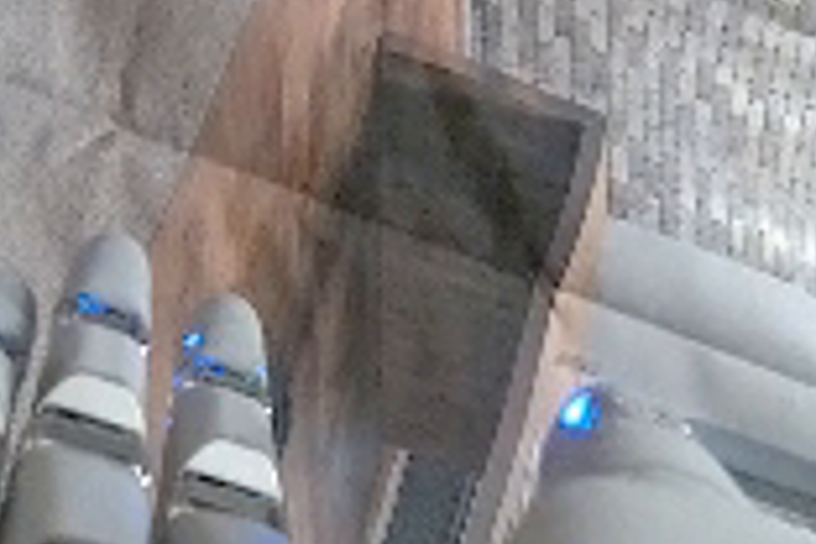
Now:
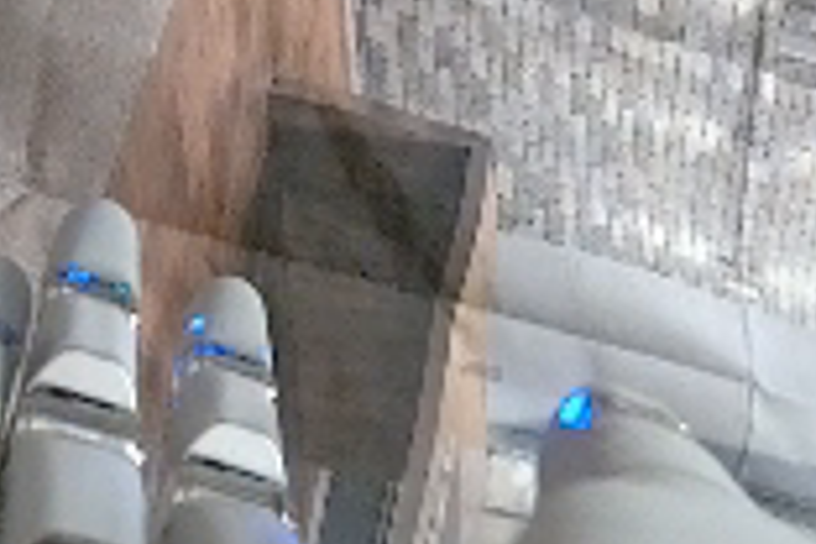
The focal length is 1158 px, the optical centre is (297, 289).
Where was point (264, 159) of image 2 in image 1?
[364, 116]
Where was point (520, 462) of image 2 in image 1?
hidden
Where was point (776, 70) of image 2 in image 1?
out of view
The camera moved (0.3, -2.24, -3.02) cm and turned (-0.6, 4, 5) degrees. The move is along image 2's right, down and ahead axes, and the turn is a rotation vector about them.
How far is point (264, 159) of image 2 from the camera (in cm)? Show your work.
In image 1: (364, 116)
Lens distortion: small, but non-square pixels can throw off triangulation
Depth by eye ≈ 59.3 cm
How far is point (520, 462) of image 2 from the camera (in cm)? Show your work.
In image 1: hidden, so can't triangulate
Depth by eye ≈ 61.8 cm
